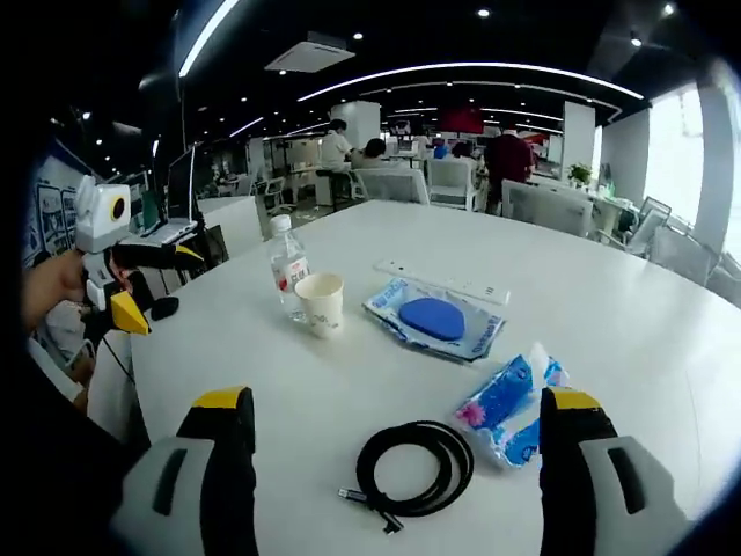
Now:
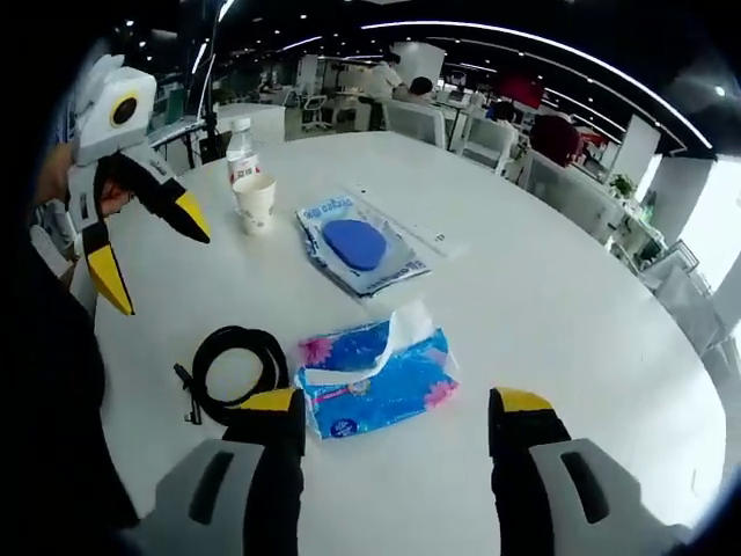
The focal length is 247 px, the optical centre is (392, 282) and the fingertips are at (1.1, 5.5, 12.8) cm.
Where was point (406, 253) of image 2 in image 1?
[478, 312]
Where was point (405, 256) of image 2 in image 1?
[480, 315]
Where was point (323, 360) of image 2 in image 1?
[483, 419]
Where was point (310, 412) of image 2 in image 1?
[502, 453]
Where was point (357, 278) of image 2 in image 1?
[458, 347]
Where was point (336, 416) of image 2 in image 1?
[521, 448]
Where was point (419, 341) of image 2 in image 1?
[547, 371]
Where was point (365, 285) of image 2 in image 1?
[469, 350]
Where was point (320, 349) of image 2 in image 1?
[475, 412]
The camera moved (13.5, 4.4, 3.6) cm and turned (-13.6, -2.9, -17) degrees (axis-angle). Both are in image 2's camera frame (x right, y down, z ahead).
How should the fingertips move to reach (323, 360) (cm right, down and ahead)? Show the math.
Match in image 1: (483, 419)
Lens distortion: too large to triangulate
Depth: about 21.3 cm
Right of the camera: about -6.4 cm
Down from the camera: about 7.2 cm
Offset = (right, down, depth) - fingertips = (-6.4, 7.2, 21.3) - (1.1, 5.5, 12.8) = (-7.5, 1.7, 8.5) cm
Between the fingers? no
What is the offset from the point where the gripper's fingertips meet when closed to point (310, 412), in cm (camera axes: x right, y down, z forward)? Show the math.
Match in image 1: (502, 453)
Lens distortion: too large to triangulate
Depth: about 17.3 cm
Right of the camera: about -6.7 cm
Down from the camera: about 10.6 cm
Offset = (right, down, depth) - fingertips = (-6.7, 10.6, 17.3) - (1.1, 5.5, 12.8) = (-7.8, 5.1, 4.5) cm
Between the fingers? no
